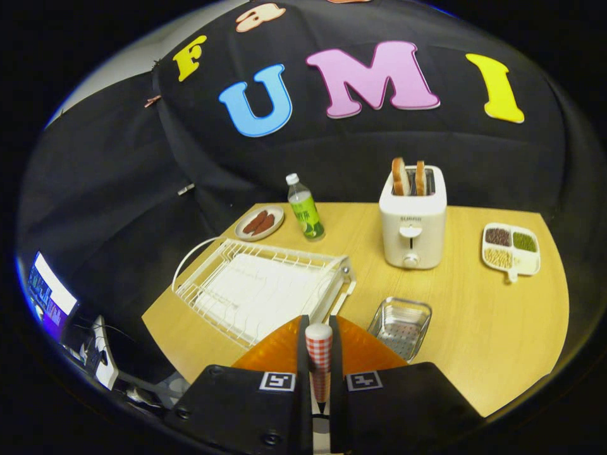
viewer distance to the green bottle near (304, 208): 20.0 inches
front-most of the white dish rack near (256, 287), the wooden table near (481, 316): The wooden table
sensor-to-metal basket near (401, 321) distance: 11.0 inches
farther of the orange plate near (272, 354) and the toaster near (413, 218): The toaster
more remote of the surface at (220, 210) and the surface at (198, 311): The surface at (220, 210)
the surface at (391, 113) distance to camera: 18.6 inches
